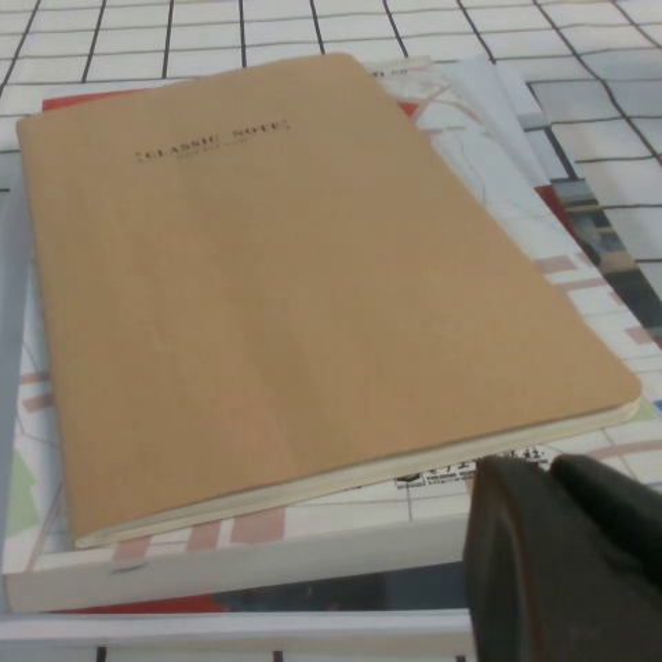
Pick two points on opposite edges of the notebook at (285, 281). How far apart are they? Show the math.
Physical size ≈ 15.8 cm
Edges: (47, 335), (503, 232)
Size in the image = sqrt((503 - 47)^2 + (335 - 232)^2) = 467 px
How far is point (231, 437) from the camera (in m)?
0.234
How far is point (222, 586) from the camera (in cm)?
22.8
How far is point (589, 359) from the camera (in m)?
0.240
